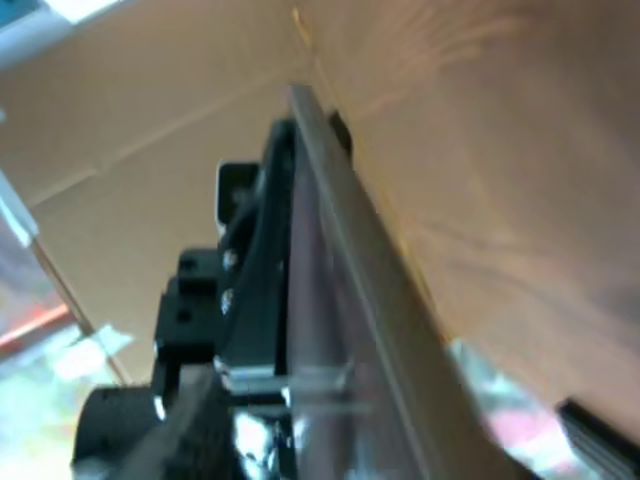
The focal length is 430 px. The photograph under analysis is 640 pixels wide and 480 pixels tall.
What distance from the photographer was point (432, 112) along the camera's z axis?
46.0 cm

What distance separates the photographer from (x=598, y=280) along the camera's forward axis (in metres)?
0.346

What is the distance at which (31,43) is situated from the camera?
661 millimetres

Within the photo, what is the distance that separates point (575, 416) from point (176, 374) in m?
0.483

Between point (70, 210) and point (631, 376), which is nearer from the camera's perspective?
point (631, 376)

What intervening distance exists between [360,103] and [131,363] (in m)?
0.612

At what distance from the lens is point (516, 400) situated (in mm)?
932

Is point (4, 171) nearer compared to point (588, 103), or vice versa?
point (588, 103)

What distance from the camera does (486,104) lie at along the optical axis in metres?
0.365

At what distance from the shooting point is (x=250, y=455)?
179mm

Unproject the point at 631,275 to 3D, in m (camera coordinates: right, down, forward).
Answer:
(0.211, 0.024, 0.310)

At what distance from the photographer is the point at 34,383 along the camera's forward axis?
755mm

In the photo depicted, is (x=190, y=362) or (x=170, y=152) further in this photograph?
(x=170, y=152)

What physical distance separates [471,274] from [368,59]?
308 mm

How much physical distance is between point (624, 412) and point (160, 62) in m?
0.764

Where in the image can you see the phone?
(364, 279)

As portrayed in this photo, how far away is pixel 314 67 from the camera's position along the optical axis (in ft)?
2.466

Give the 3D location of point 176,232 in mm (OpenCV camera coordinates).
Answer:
(-254, -13, 750)
